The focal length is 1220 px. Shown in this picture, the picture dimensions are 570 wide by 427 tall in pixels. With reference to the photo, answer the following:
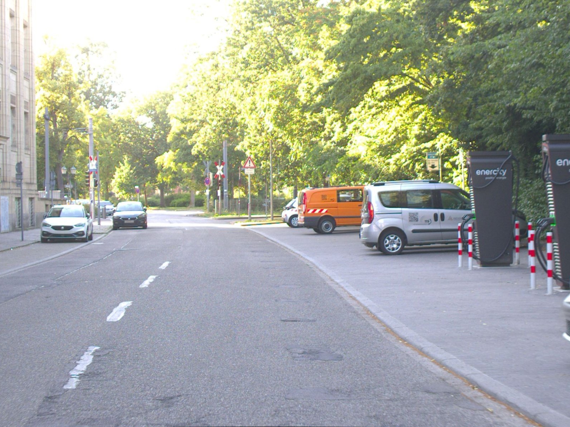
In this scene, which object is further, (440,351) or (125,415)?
(440,351)

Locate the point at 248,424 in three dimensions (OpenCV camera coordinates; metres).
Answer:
(-0.26, 1.49, 8.66)

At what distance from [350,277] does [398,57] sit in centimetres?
2162

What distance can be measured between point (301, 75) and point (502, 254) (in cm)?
4189

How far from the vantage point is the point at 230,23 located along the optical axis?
76.8 meters

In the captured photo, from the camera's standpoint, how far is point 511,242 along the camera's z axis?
24883 millimetres

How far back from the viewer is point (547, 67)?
30288mm

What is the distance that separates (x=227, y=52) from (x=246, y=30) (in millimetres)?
3914

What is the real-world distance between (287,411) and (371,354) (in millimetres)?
3611

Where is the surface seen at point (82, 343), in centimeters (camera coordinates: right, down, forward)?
(-222, 142, 1330)

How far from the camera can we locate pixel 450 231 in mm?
31471

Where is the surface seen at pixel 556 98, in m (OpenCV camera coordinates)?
(6.34, -2.67, 28.68)

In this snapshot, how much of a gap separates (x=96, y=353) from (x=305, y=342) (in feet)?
7.87

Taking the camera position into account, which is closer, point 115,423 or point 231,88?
point 115,423

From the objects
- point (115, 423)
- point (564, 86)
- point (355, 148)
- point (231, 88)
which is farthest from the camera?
point (231, 88)

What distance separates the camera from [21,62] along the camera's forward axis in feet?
179

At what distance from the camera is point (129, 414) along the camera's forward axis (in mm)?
8918

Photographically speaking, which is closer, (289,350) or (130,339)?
(289,350)

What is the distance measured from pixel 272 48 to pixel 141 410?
198 feet

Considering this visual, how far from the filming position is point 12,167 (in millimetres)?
53529

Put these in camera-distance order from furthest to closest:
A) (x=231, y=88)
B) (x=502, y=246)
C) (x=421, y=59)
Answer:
(x=231, y=88) → (x=421, y=59) → (x=502, y=246)

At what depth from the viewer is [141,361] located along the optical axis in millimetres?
11803

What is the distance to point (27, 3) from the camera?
57028mm
